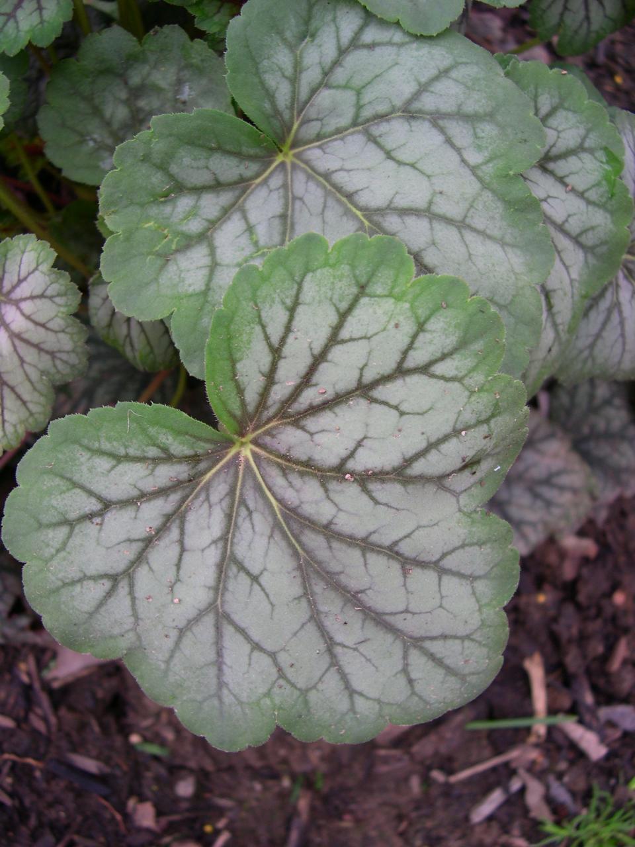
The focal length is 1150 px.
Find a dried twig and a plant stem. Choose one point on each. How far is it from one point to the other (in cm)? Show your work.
Dried twig: at (537, 695), depth ≈ 28.7 cm
Plant stem: at (520, 722), depth ≈ 28.1 cm
Offset in the image plane ≈ 0.7 cm
Depth offset = 28.7 − 28.1 = 0.6 cm
Total distance = √(offset in the image plane² + depth offset²) = √(0.7² + 0.6²) = 0.9 cm
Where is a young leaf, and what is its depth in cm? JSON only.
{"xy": [124, 94], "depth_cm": 23.2}
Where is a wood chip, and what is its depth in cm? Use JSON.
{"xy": [502, 759], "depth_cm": 28.2}
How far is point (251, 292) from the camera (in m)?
0.20
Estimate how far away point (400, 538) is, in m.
0.20
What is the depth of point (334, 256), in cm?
19.9
